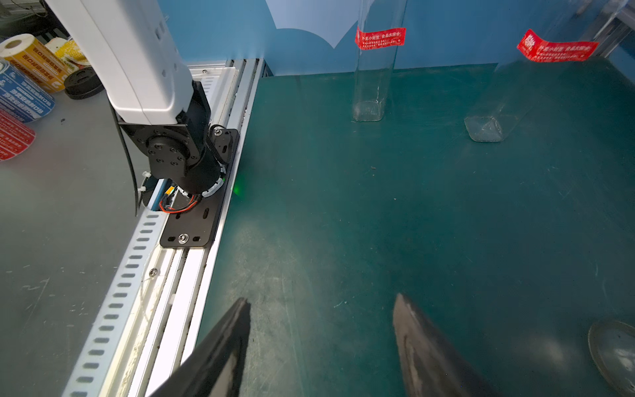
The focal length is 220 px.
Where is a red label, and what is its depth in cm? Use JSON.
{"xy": [389, 37], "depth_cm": 29.1}
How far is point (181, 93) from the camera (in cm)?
23.3
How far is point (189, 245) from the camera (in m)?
0.305
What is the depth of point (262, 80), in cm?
49.6
